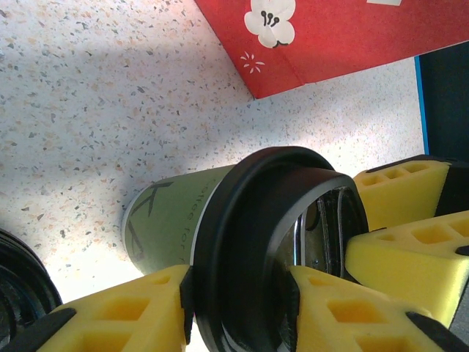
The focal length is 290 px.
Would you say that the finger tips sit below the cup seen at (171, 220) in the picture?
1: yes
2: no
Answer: 1
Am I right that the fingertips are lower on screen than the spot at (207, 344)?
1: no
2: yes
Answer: 1
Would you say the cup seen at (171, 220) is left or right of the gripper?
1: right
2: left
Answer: 2
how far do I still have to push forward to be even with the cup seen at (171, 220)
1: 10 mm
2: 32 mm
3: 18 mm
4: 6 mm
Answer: 2
